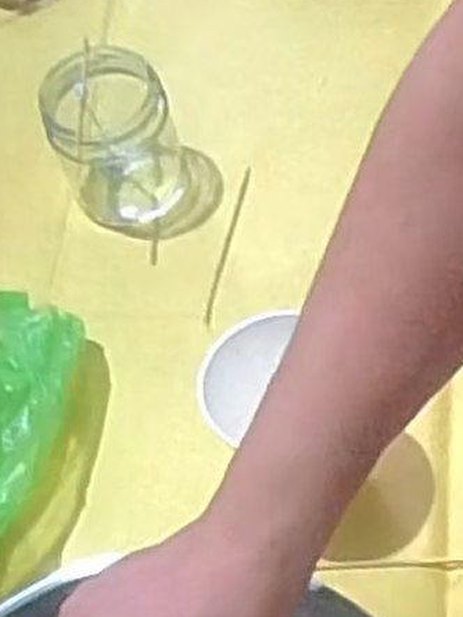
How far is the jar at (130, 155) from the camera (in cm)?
61.3
